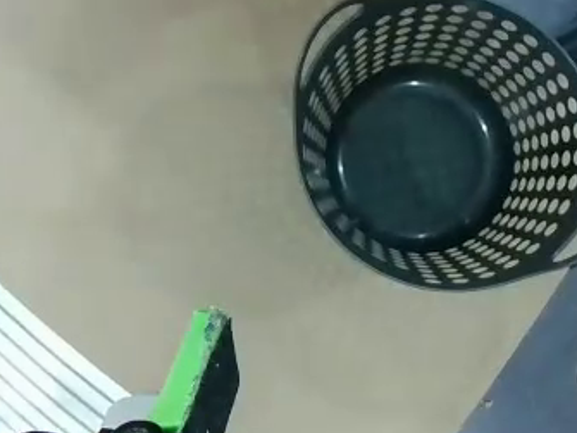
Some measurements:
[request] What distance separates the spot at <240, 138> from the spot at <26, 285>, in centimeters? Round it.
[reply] Approx. 31 centimeters
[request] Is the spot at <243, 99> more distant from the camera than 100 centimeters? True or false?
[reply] False
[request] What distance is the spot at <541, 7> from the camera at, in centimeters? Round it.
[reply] Approx. 158 centimeters
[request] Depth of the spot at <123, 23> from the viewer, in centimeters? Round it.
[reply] Approx. 69 centimeters
